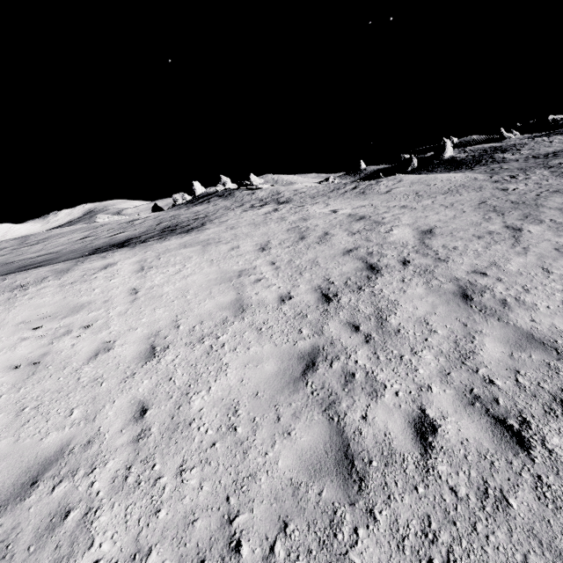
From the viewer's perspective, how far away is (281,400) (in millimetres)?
4402

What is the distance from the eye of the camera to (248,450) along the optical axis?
3762 millimetres

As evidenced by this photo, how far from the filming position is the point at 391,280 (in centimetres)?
758

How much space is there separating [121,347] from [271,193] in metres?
29.0

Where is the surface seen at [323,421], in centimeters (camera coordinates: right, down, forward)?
(59, 200, 401)

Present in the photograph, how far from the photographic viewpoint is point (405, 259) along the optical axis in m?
8.91

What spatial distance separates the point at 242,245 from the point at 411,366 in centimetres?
760

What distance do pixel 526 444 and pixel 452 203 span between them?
15.0 m

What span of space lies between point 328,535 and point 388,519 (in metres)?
0.65

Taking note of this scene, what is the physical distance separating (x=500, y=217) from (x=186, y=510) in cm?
1415

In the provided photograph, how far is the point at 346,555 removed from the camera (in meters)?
2.74

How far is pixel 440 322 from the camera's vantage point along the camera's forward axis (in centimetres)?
575

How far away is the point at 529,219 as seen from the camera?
10.8 m

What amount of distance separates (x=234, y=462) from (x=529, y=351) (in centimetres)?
507

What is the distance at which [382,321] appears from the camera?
5.95m

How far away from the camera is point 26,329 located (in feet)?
20.6

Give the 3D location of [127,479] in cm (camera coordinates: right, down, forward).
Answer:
(-195, 250, 355)

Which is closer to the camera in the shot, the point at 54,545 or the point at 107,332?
the point at 54,545

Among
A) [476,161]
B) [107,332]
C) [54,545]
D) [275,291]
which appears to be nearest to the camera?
[54,545]

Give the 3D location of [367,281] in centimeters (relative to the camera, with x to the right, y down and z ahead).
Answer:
(232, 1, 762)

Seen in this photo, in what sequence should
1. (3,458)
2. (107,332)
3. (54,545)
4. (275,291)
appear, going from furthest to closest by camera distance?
(275,291), (107,332), (3,458), (54,545)

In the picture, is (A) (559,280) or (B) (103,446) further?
(A) (559,280)

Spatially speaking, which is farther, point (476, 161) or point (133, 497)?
point (476, 161)
